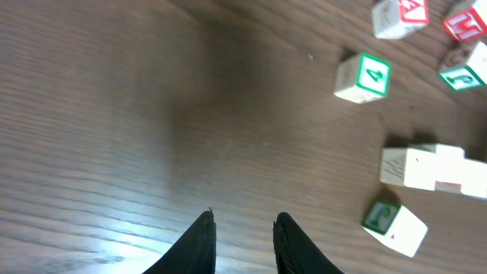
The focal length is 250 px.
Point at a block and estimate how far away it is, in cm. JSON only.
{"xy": [364, 71], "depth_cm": 19.2}
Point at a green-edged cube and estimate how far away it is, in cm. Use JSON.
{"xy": [464, 65], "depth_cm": 22.4}
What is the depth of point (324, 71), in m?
0.217
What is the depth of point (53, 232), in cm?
16.1
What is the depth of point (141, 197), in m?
0.175
